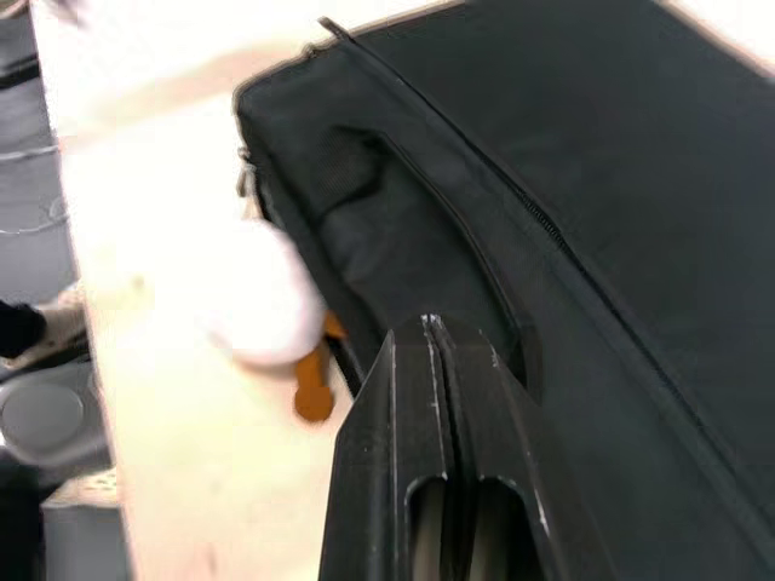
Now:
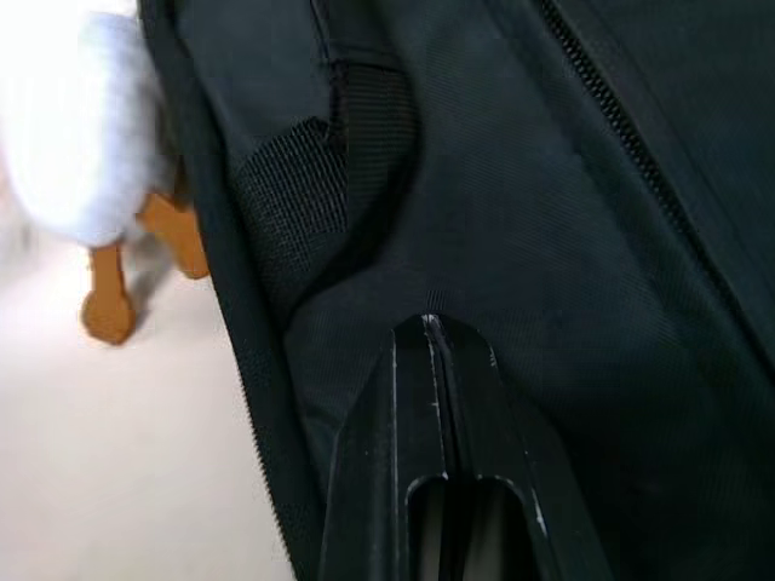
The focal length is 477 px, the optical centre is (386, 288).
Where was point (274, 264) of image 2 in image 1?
[366, 291]
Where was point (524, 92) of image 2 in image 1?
[479, 212]
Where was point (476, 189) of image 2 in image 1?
[460, 254]
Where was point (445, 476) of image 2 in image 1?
on the gripper
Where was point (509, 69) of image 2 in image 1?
[471, 202]
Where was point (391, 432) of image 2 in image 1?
on the gripper
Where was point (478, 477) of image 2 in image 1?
on the gripper
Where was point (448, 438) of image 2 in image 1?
on the gripper
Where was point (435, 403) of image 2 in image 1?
on the gripper
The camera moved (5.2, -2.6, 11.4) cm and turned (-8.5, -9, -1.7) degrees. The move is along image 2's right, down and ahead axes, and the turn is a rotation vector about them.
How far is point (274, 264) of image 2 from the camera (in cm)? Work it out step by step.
In image 1: (366, 291)
Lens distortion: small
Corrected for the turn = (366, 291) rotated by (8.5, 9, 1.7) degrees = (442, 220)
Shift in x = 442 - 274 = 168 px
Pixels from centre = 442 - 386 = 56 px
Depth = (focal length × move right - pixels from centre × move ahead) / shift = (477 × 5.2 - 56 × 11.4) / 168 = (2480.4 - 638.4) / 168 = 1842 / 168 = 11.0 cm
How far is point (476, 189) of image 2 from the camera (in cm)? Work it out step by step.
In image 1: (460, 254)
Lens distortion: small
Corrected for the turn = (460, 254) rotated by (8.5, 9, 1.7) degrees = (544, 182)
Shift in x = 544 - 476 = 68 px
Pixels from centre = 544 - 386 = 158 px
Depth = (focal length × move right - pixels from centre × move ahead) / shift = (477 × 5.2 - 158 × 11.4) / 68 = (2480.4 - 1801.2) / 68 = 679.2 / 68 = 10.0 cm
